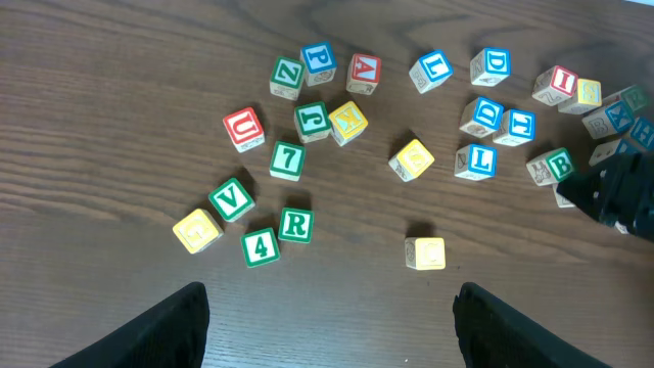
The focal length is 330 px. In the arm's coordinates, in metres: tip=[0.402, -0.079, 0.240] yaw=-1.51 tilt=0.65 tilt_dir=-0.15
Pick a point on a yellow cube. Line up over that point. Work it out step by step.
Yellow cube: pixel (423, 248)
Where the gripper would land: (289, 259)
Offset right in the picture ≈ 0.128 m
Offset up in the picture ≈ 0.011 m
Picture right, in the arm's axes = (cos(yaw), sin(yaw)) = (cos(-1.51), sin(-1.51)) = (0.061, -0.998)
Picture up, in the arm's axes = (-sin(yaw), cos(yaw)) = (0.998, 0.061)
Move = offset right * picture right + offset up * picture up = 0.128 * (0.061, -0.998) + 0.011 * (0.998, 0.061) = (0.019, -0.127) m
Target = tip + move = (0.402, -0.079) + (0.019, -0.127) = (0.421, -0.206) m
Distance to move = sqrt(0.019^2 + (-0.127)^2) = 0.128 m
Already lined up (within 0.02 m)? 0.128 >= 0.02, so no
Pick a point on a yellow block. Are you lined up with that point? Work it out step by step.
Yellow block: pixel (348, 121)
Where the gripper would land: (289, 259)
Offset right in the picture ≈ 0.053 m
Offset up in the picture ≈ 0.136 m
Picture right, in the arm's axes = (cos(yaw), sin(yaw)) = (cos(-1.51), sin(-1.51)) = (0.061, -0.998)
Picture up, in the arm's axes = (-sin(yaw), cos(yaw)) = (0.998, 0.061)
Move = offset right * picture right + offset up * picture up = 0.053 * (0.061, -0.998) + 0.136 * (0.998, 0.061) = (0.139, -0.045) m
Target = tip + move = (0.402, -0.079) + (0.139, -0.045) = (0.541, -0.124) m
Distance to move = sqrt(0.139^2 + (-0.045)^2) = 0.146 m
Lined up (within 0.02 m)? 0.146 >= 0.02, so no
